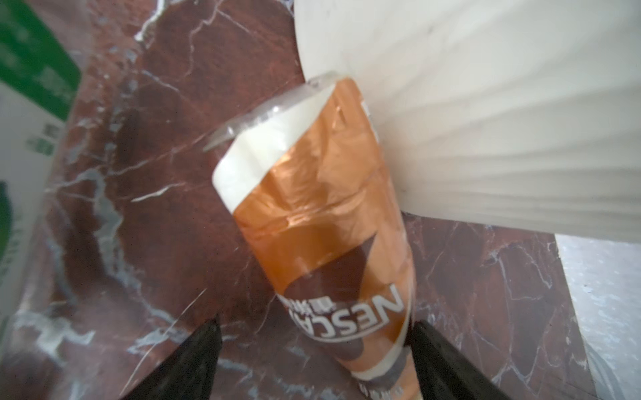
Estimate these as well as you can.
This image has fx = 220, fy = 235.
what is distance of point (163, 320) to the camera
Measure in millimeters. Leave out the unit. 95
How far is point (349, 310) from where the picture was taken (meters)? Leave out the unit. 0.076
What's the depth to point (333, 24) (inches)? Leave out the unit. 3.8
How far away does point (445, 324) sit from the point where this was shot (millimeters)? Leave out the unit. 177
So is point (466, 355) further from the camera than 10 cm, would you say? Yes
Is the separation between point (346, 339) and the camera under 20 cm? Yes
